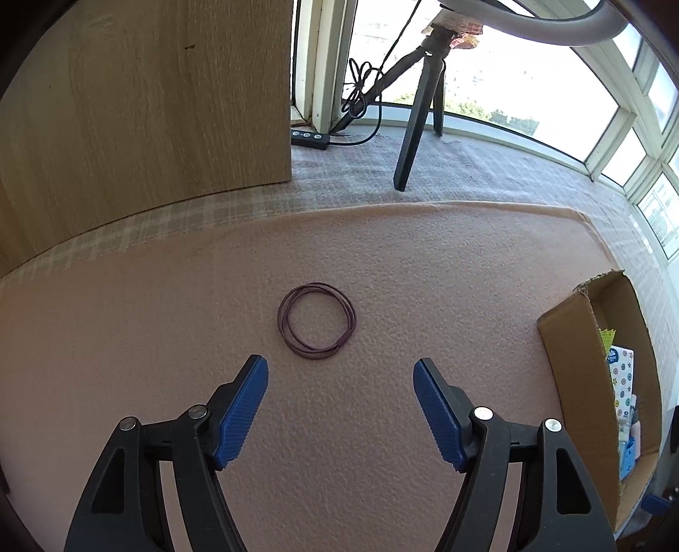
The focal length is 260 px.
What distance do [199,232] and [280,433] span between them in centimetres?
17.5

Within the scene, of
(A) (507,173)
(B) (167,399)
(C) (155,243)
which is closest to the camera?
(B) (167,399)

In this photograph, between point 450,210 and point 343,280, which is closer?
point 343,280

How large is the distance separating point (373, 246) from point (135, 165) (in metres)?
0.243

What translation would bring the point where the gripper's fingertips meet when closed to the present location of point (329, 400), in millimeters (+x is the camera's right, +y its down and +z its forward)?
(-7, 34, 23)

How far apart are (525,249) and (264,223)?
0.281m

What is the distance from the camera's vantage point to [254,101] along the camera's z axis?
172mm

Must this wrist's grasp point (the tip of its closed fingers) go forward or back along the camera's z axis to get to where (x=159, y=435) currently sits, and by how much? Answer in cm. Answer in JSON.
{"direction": "back", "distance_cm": 7.0}

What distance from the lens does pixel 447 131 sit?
14.25 inches

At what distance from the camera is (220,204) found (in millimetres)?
225

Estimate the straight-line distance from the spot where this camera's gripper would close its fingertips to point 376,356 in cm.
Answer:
4.8

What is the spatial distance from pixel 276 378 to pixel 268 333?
0.030 m

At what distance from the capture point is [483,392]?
0.164 meters

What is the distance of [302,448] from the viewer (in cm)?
13.7

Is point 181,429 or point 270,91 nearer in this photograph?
point 181,429

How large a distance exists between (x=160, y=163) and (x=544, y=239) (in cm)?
44.8

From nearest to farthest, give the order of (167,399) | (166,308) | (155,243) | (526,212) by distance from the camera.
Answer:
(167,399)
(166,308)
(155,243)
(526,212)

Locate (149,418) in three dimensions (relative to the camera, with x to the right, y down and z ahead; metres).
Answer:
(-0.132, 0.088, 0.127)

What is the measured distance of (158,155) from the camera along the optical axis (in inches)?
6.88

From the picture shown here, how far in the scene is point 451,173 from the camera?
11.73 inches

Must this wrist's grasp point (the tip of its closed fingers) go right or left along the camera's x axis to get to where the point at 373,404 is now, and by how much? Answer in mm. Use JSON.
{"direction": "right", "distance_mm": 21}

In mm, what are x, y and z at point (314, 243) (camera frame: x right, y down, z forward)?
(-22, -37, 210)

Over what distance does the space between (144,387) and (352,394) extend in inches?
5.79

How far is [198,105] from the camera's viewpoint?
0.157m

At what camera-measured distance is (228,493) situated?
11.4 centimetres

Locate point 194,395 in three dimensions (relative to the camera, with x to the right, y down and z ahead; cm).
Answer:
(-9.7, 6.9, 14.2)

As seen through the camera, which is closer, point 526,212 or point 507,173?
point 526,212
